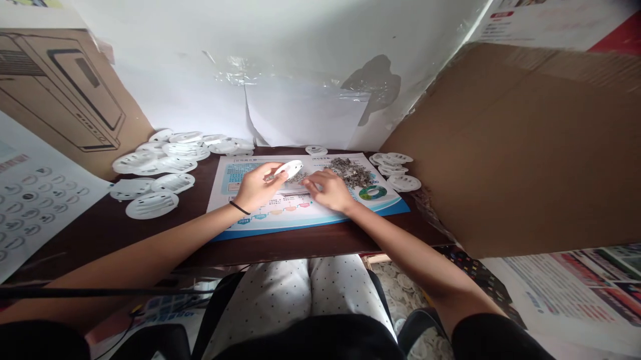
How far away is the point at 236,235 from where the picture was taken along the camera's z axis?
265mm

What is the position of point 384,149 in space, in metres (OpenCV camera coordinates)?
(0.220, -0.141, 0.542)

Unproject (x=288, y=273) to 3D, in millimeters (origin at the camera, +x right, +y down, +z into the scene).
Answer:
(-76, 300, 391)

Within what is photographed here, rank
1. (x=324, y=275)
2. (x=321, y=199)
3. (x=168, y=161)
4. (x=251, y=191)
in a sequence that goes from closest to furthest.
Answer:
(x=251, y=191), (x=321, y=199), (x=168, y=161), (x=324, y=275)

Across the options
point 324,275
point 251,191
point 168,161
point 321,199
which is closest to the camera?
point 251,191

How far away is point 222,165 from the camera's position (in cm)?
39.3

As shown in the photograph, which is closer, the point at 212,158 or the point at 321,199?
the point at 321,199

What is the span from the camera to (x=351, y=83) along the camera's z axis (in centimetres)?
36.4

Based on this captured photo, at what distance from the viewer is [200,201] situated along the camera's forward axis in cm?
31.1

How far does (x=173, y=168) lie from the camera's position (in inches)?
13.55

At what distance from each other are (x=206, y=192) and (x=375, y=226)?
0.341 m

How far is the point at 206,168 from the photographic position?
38.6cm

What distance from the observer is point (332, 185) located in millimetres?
292

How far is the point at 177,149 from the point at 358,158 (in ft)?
1.571

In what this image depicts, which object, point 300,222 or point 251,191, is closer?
point 251,191

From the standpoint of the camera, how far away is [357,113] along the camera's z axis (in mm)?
427

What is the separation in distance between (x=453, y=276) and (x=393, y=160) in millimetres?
325

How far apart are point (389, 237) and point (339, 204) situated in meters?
0.106

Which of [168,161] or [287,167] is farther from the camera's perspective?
[168,161]

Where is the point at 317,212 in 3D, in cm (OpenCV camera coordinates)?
(-0.6, 8.6, 33.3)

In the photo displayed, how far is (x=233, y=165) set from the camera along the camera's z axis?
401 mm

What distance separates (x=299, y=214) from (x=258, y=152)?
289 mm

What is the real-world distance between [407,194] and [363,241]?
0.209 m
